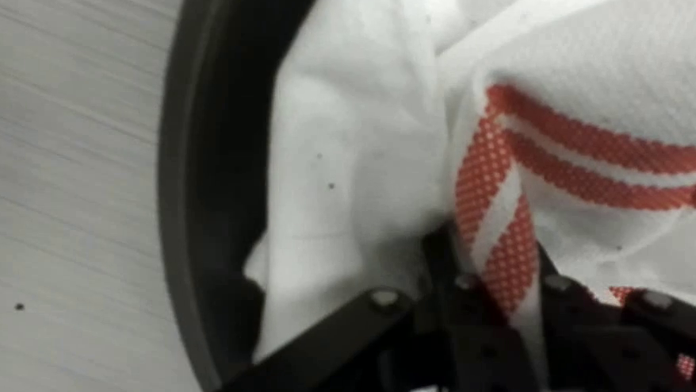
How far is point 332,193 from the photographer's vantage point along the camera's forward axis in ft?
0.517

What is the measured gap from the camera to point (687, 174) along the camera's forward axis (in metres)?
0.143

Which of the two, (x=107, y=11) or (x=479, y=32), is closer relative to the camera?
(x=479, y=32)

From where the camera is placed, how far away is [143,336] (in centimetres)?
23.1

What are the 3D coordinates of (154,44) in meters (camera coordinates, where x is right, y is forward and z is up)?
(-0.057, 0.173, 0.045)

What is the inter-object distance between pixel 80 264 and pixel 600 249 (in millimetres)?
180

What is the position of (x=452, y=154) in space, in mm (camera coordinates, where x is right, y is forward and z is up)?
(26, 146, 11)

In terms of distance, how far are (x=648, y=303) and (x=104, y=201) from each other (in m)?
0.171

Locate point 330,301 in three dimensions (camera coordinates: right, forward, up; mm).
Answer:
(-5, 159, -29)

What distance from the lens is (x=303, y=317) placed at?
159 mm

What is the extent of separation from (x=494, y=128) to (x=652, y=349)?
2.35 inches

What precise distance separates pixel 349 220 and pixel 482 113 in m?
0.046

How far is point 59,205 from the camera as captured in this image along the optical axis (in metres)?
0.208

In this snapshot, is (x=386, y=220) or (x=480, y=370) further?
(x=386, y=220)

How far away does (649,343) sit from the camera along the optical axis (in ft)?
0.327

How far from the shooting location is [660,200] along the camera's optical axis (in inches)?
5.85

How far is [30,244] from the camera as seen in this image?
218mm

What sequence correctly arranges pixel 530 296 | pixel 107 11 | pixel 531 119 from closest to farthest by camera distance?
pixel 530 296 < pixel 531 119 < pixel 107 11

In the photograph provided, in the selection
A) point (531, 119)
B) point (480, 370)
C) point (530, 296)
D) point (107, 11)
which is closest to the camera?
point (480, 370)

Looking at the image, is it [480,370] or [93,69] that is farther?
[93,69]

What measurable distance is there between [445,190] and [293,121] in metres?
0.044

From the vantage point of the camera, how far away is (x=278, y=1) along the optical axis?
0.517 feet

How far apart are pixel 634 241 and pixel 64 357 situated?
8.69 inches
